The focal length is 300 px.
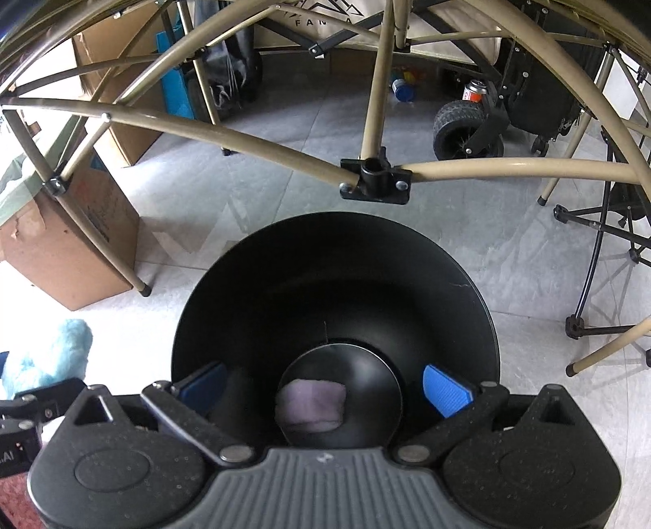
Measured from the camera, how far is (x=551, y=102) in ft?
1.516

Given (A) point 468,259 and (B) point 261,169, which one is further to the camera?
(B) point 261,169

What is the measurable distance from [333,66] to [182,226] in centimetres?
87.2

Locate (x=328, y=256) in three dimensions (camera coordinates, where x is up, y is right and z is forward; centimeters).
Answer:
(3.3, 0.2, 26.4)

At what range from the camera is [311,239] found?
0.246 metres

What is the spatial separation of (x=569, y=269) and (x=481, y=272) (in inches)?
9.72

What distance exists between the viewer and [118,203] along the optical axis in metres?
0.524

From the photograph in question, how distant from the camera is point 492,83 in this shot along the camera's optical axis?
1.620 feet

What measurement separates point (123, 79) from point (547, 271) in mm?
1170

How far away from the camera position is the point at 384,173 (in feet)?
0.611

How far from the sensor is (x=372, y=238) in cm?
24.2

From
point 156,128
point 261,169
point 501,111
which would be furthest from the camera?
point 261,169

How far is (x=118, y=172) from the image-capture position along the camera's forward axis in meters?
0.745

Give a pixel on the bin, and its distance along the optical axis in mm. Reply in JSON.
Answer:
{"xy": [468, 294], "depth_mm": 201}

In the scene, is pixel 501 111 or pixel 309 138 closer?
pixel 501 111

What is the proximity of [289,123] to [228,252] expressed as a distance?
71.5 cm

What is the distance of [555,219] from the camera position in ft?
1.886

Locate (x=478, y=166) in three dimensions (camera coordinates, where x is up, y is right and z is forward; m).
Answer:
(0.084, 0.099, 0.168)
